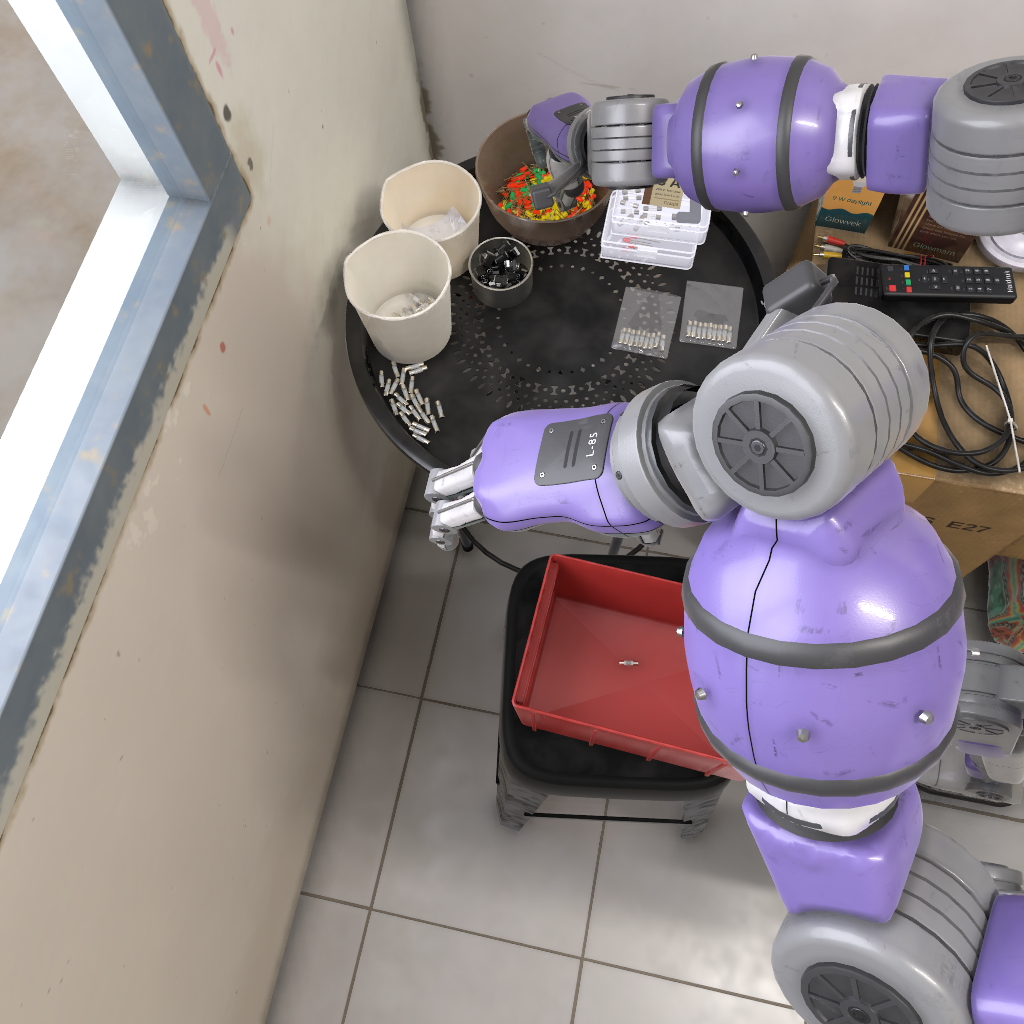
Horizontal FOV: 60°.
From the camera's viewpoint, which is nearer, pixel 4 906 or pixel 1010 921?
pixel 1010 921

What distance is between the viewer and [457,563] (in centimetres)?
144.9

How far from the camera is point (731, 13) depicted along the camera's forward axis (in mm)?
984

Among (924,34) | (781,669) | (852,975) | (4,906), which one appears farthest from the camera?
(924,34)

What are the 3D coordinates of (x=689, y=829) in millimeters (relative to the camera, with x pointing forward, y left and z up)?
(1192, -240, -429)

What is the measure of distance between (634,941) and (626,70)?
115.0cm

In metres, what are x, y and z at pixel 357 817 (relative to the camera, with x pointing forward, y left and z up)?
(1.308, 0.229, -0.453)

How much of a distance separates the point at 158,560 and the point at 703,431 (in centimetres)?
51.6

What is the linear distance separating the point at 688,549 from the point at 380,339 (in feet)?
2.363

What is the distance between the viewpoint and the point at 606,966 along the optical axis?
122.0 centimetres

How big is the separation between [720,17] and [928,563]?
0.875 m

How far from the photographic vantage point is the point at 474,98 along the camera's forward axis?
1.170m

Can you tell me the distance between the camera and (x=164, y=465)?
0.689 m

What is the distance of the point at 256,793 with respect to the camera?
1.022 m

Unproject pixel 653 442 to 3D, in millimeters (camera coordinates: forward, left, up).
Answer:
(377, -60, 30)

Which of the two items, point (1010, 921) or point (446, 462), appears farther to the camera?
point (446, 462)

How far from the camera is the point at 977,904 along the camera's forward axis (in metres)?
0.429

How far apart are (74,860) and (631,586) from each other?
1.714 ft

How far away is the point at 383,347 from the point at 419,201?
0.628 ft

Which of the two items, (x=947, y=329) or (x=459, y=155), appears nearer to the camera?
(x=947, y=329)

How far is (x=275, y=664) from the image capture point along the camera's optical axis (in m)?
1.009

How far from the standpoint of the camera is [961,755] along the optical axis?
1.244m

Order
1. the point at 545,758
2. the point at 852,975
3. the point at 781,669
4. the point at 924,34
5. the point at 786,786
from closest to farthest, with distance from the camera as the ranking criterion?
1. the point at 781,669
2. the point at 786,786
3. the point at 852,975
4. the point at 545,758
5. the point at 924,34
